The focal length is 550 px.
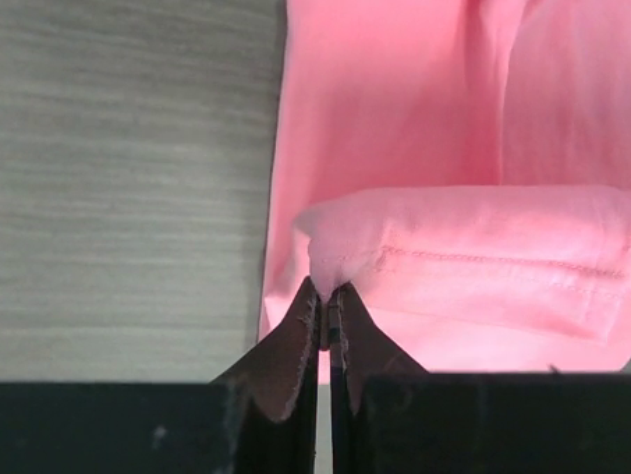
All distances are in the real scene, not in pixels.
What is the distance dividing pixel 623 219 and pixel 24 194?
21.1cm

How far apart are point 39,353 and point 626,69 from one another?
291 mm

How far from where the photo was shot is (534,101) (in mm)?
233

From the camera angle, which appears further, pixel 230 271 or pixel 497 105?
pixel 230 271

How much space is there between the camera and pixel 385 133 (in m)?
0.221

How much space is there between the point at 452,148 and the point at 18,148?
16.8 centimetres

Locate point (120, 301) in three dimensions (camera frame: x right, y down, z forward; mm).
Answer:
(-84, 28, 241)

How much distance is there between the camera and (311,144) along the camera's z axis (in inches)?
8.63

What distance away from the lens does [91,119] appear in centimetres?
20.4

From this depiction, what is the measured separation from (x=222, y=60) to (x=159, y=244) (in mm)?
81

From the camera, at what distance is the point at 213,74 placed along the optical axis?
0.205 metres

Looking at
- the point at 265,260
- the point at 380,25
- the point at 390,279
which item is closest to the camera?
the point at 390,279

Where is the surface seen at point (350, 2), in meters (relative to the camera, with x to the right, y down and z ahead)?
(0.013, -0.086, 0.197)

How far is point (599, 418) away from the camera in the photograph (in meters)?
0.032

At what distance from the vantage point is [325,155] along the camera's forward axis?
0.221 metres

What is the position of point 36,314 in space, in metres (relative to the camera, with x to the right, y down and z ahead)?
(-0.117, 0.032, 0.236)

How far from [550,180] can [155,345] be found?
19.9 cm

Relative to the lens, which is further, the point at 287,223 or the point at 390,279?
the point at 287,223

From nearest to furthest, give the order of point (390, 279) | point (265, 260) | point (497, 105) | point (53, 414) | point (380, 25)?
point (53, 414)
point (390, 279)
point (380, 25)
point (497, 105)
point (265, 260)

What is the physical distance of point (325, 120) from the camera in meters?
0.216

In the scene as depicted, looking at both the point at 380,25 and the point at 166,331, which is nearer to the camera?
the point at 380,25

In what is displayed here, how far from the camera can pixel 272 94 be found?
0.699 ft

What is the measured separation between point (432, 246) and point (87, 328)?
0.551 ft
